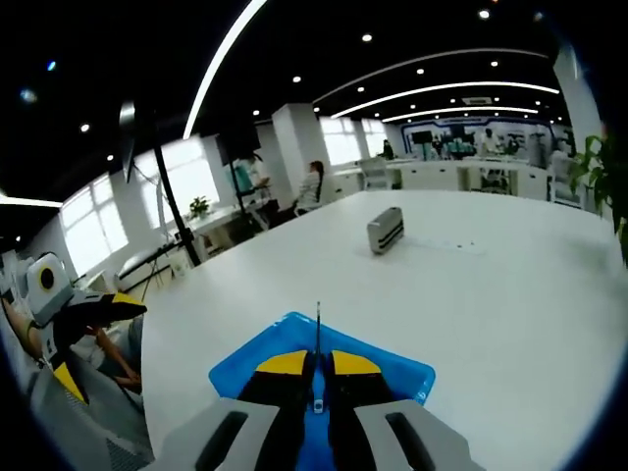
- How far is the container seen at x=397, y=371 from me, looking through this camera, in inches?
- 5.4 in
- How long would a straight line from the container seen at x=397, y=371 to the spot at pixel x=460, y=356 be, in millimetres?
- 91 mm
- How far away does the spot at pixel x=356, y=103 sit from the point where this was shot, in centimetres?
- 418.7 cm
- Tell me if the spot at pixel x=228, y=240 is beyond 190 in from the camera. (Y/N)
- N
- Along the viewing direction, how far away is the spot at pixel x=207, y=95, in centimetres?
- 230.3 cm
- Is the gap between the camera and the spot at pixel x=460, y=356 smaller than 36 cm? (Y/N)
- Y
